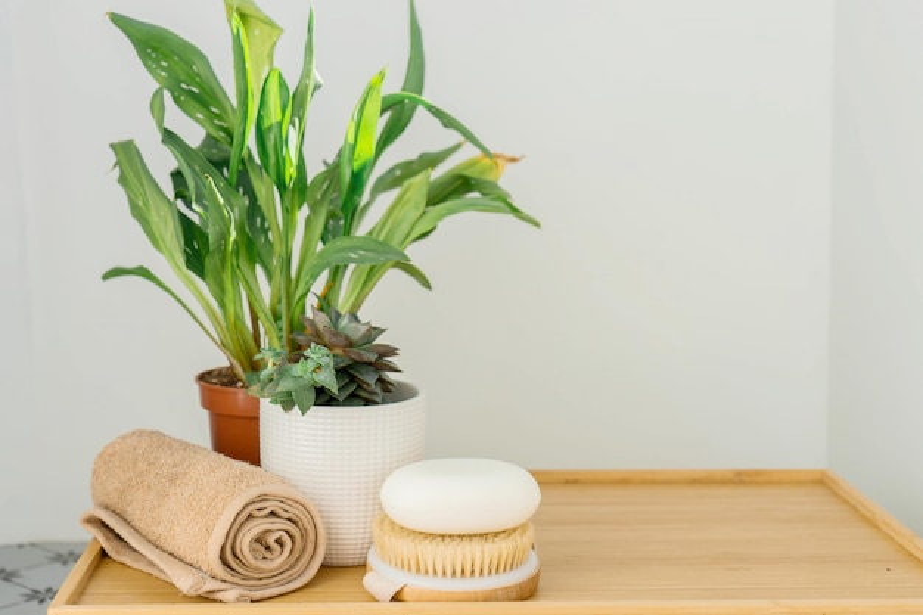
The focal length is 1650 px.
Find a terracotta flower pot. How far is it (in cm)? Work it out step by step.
Location: (230, 419)
Edge pixels: (207, 370), (255, 465)
Size in the image = √((255 − 207)² + (465 − 370)²) = 106 px
Actual size ≈ 9.1 cm
Depth = focal length × actual size / size in the image = 1650 × 9.1 / 106 = 141.7 cm
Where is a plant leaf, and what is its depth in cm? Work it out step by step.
Location: (242, 95)
Edge pixels: (235, 185), (239, 14)
Size in the image = √((239 − 235)² + (185 − 14)²) = 171 px
Actual size ≈ 13.6 cm
Depth = focal length × actual size / size in the image = 1650 × 13.6 / 171 = 131.2 cm
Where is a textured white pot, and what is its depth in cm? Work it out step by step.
Location: (344, 460)
Edge pixels: (313, 502), (403, 382)
Size in the image = √((403 − 313)² + (502 − 382)²) = 150 px
Actual size ≈ 11.7 cm
Depth = focal length × actual size / size in the image = 1650 × 11.7 / 150 = 128.7 cm
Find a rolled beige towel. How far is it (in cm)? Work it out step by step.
Location: (202, 519)
Edge pixels: (93, 478), (320, 564)
Size in the image = √((320 − 93)² + (564 − 478)²) = 243 px
Actual size ≈ 18.3 cm
Depth = focal length × actual size / size in the image = 1650 × 18.3 / 243 = 124.3 cm
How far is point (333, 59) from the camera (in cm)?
168.2
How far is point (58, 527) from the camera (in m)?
1.730
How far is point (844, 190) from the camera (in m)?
1.687
